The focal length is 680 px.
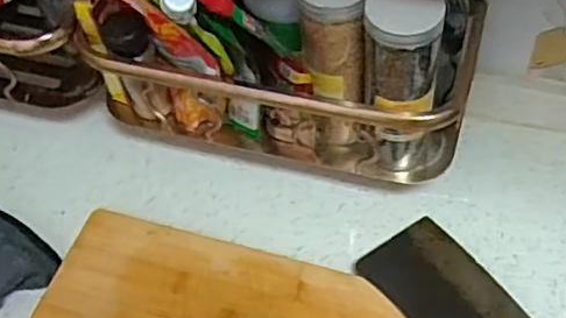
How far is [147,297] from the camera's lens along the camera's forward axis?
0.60m

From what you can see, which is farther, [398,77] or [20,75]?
[20,75]

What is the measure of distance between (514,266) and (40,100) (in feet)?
1.58

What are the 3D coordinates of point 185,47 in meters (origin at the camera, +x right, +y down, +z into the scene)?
(-0.079, -0.091, 0.573)

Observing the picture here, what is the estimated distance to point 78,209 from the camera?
0.68 meters

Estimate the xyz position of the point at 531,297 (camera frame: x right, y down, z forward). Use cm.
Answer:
(21.9, 12.2, 57.7)

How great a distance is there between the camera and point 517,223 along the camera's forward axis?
62.9cm

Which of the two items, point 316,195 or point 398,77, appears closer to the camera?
point 398,77

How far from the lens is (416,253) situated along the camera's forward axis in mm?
603

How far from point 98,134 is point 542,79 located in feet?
1.48

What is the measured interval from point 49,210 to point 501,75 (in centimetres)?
46.4

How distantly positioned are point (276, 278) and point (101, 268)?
0.515ft

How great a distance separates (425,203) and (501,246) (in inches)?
3.26

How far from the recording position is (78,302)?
60.2cm

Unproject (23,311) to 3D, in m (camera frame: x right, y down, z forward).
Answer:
(-0.231, 0.138, 0.627)

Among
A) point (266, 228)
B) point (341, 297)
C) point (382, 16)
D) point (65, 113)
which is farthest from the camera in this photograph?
point (65, 113)

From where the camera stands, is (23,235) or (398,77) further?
(23,235)

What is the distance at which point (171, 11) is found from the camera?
1.568ft

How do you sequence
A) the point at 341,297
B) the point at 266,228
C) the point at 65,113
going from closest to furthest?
the point at 341,297 → the point at 266,228 → the point at 65,113

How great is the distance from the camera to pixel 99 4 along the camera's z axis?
23.47 inches

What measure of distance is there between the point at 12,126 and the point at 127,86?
178 mm

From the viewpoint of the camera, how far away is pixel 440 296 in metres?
0.58

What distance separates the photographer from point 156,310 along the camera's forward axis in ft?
1.94
